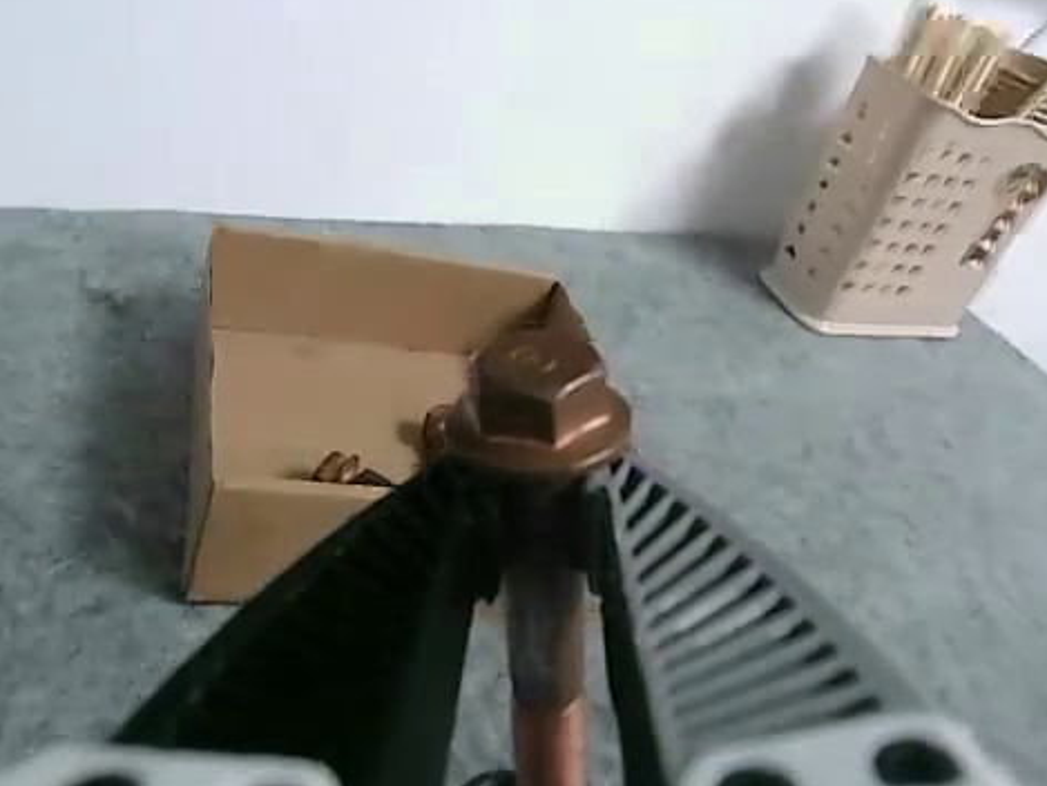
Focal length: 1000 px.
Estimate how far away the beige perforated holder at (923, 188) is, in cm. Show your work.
Actual size: about 18.9 cm
Edges: (850, 333), (1000, 52)
Apparent size = sqrt((1000 - 850)^2 + (333 - 52)^2) = 319 px
Distance from the camera = focal length * actual size / apparent size = 1000 * 18.9 / 319 = 59.2 cm
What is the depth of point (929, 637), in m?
0.421
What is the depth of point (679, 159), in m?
0.647
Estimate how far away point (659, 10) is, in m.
0.569
